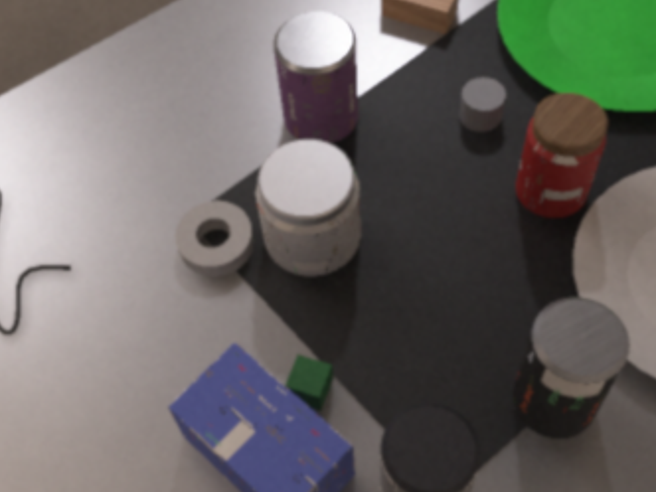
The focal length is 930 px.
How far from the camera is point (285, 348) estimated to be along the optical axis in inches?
31.46

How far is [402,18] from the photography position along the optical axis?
98.2 centimetres

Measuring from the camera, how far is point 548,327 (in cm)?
66.3

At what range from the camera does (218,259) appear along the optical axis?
823 millimetres

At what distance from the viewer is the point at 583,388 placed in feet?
2.139

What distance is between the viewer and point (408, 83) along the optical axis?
3.082ft

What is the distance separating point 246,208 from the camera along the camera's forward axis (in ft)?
2.862

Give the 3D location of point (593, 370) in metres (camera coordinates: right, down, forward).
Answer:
(0.180, 0.085, 0.645)

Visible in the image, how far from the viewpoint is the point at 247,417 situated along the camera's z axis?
27.34 inches

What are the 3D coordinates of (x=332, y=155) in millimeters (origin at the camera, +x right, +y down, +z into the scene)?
(4, -76, 781)

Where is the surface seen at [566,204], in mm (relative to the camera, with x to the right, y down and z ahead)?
(207, -36, 827)

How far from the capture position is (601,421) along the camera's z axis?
0.755m
